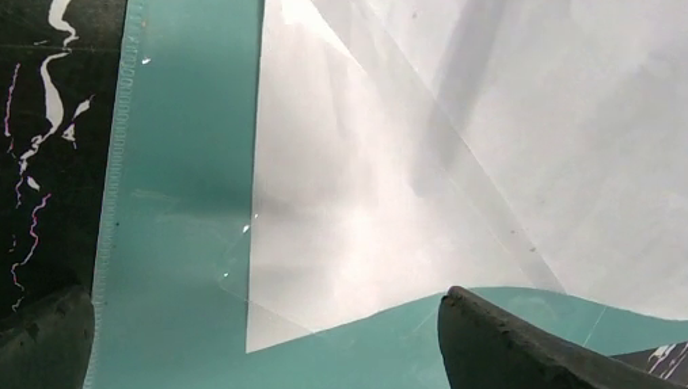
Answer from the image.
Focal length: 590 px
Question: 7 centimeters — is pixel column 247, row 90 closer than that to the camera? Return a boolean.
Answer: False

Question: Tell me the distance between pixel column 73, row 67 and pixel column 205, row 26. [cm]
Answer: My estimate is 2.9 centimeters.

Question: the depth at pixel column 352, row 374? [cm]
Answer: Approximately 21.9 centimeters.

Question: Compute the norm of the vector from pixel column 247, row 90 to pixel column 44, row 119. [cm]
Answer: Close to 4.6 centimeters.

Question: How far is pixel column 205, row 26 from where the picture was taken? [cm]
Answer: 12.5 centimeters from the camera.

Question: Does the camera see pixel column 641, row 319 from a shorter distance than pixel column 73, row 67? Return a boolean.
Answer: False

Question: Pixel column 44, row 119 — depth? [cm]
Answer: Somewhere near 11.6 centimeters.

